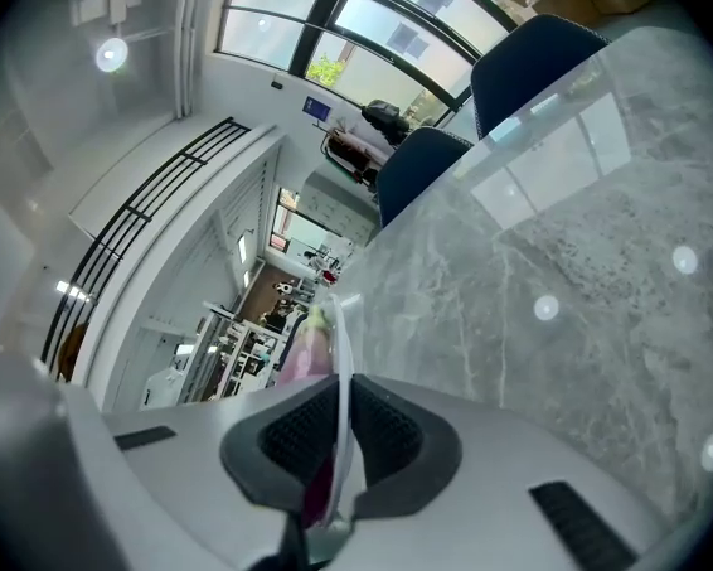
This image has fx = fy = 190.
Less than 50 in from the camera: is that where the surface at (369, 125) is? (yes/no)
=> No.
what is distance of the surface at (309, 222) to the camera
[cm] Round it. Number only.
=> 496
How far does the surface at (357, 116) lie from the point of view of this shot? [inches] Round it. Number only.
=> 94
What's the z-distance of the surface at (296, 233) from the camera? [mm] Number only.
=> 5322
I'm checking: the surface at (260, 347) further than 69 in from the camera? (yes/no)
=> Yes.
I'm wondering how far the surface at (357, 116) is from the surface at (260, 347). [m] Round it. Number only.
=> 3.68
